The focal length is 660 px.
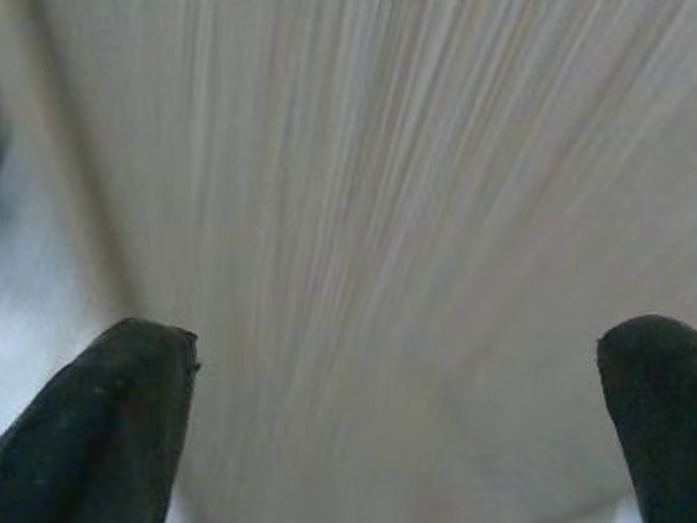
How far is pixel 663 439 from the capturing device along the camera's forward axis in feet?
0.265

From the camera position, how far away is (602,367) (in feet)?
0.340

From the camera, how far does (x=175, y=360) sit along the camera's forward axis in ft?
0.298

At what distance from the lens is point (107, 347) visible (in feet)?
0.276

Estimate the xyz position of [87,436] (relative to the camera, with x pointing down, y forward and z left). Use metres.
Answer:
(0.017, 0.064, 0.026)

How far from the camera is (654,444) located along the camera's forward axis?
0.084 metres

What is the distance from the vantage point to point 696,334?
0.290 ft

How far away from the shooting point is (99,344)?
0.288 ft

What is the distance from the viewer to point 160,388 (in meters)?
0.083

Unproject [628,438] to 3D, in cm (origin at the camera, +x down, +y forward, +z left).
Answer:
(2.6, 9.4, -4.1)

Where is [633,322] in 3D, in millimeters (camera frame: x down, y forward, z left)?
(9, 98, -43)

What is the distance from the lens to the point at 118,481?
0.222 feet
